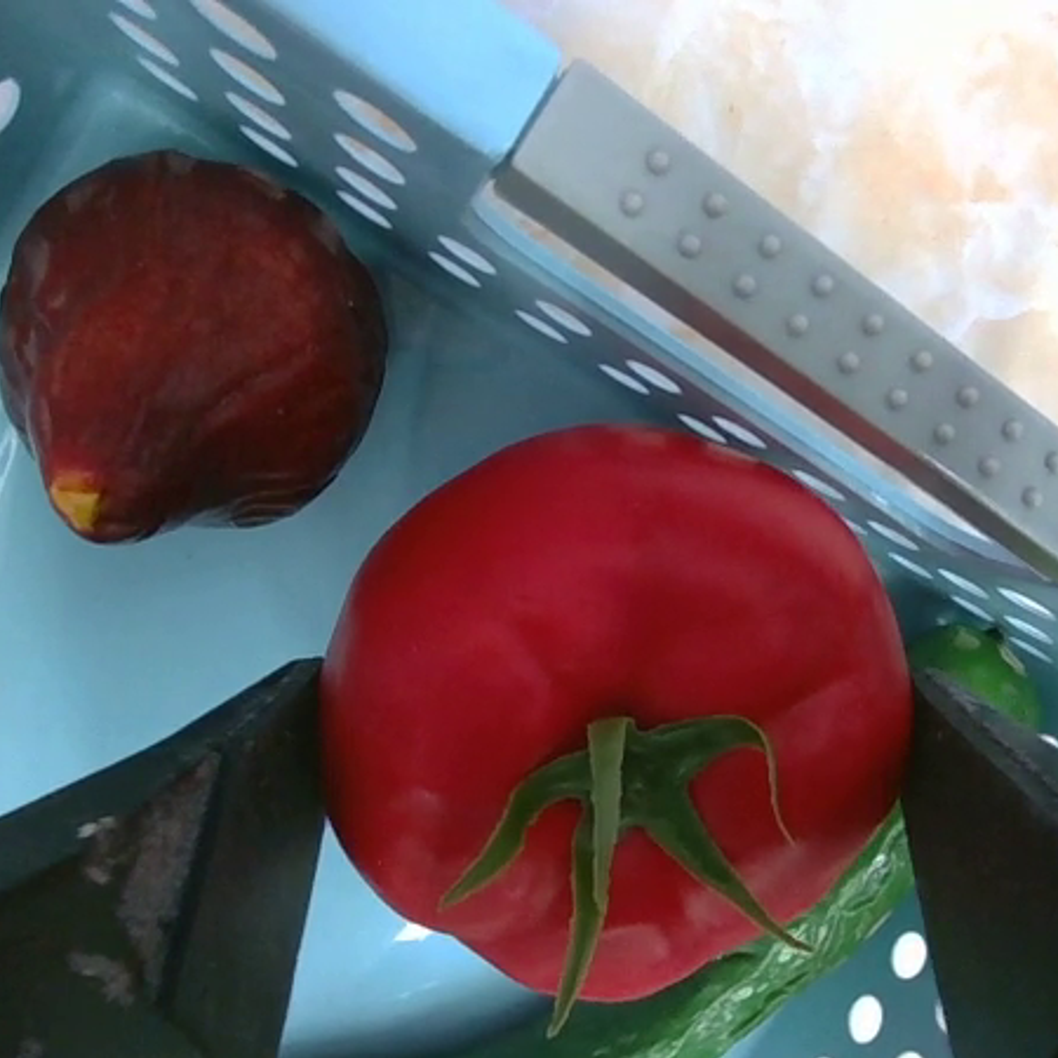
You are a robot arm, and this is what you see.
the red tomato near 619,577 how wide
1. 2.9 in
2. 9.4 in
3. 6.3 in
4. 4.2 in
1. 2.9 in
